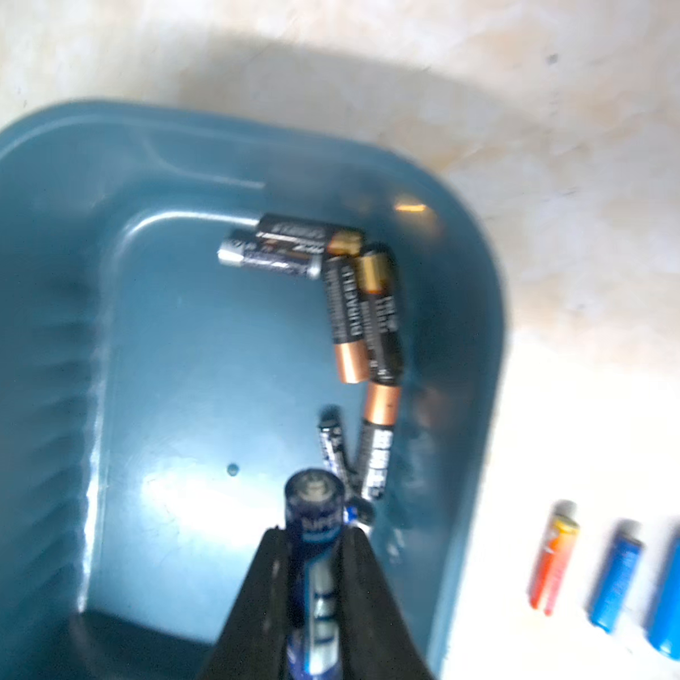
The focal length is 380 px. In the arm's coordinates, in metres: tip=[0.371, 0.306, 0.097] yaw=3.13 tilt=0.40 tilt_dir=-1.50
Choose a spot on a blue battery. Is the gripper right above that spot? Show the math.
Blue battery: at (312, 509)
Where the gripper would land: (298, 551)
Offset right in the image ≈ 0.003 m
Offset up in the image ≈ 0.019 m
Image right, in the arm's axes = (cos(yaw), sin(yaw)) = (cos(3.13), sin(3.13)) = (-1.000, 0.012)
Image up, in the arm's axes = (-sin(yaw), cos(yaw)) = (-0.012, -1.000)
Move = offset right · image right + offset up · image up = 0.003 · (-1.000, 0.012) + 0.019 · (-0.012, -1.000) = (-0.003, -0.019) m
Goal = tip + move = (0.371, 0.306) + (-0.003, -0.019) = (0.368, 0.287) m
Length of the move = √((-0.003)² + (-0.019)²) = 0.019 m
Lined up (within 0.02 m)? 0.019 < 0.02, so yes
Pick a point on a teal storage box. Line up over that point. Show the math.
Teal storage box: at (8, 365)
Where the gripper would land: (298, 551)
Offset right in the image ≈ -0.101 m
Offset up in the image ≈ 0.038 m
Image right, in the arm's axes = (cos(yaw), sin(yaw)) = (cos(3.13), sin(3.13)) = (-1.000, 0.012)
Image up, in the arm's axes = (-sin(yaw), cos(yaw)) = (-0.012, -1.000)
Move = offset right · image right + offset up · image up = -0.101 · (-1.000, 0.012) + 0.038 · (-0.012, -1.000) = (0.101, -0.039) m
Goal = tip + move = (0.371, 0.306) + (0.101, -0.039) = (0.472, 0.267) m
Length of the move = √(0.101² + (-0.039)²) = 0.108 m
Lined up before moving (within 0.02 m)? 0.108 ≥ 0.02, so no
